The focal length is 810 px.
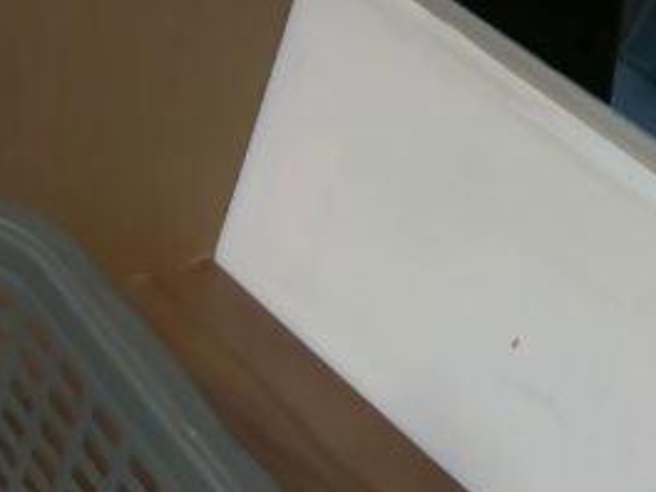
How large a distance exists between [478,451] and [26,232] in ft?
1.556

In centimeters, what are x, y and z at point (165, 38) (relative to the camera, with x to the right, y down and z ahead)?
(-12.8, -16.9, 71.8)

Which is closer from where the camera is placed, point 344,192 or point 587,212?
point 587,212

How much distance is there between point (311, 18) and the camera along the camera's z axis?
0.774 meters

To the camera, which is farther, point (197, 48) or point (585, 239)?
point (197, 48)

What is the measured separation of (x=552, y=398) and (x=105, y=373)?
1.366 ft

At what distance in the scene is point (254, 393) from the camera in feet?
2.661

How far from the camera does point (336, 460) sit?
0.770 meters

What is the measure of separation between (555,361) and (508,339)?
49mm

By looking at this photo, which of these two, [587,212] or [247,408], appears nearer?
[587,212]

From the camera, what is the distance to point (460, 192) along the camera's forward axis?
70.8cm

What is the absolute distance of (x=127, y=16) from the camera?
0.681 m

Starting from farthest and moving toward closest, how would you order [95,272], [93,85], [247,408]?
[247,408] > [93,85] > [95,272]

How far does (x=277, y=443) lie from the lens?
2.523ft

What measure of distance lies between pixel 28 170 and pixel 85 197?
66 millimetres

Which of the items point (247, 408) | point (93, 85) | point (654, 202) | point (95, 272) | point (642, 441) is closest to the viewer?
point (95, 272)

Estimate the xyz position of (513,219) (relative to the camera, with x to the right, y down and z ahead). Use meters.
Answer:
(0.158, -0.023, 0.678)

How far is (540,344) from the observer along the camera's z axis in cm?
68.9

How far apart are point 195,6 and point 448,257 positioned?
298mm

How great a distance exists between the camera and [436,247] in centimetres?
74.3

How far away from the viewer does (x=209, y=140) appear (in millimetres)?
831

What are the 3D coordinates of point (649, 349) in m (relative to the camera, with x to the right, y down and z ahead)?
(0.259, 0.083, 0.617)

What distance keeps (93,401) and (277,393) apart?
1.317ft
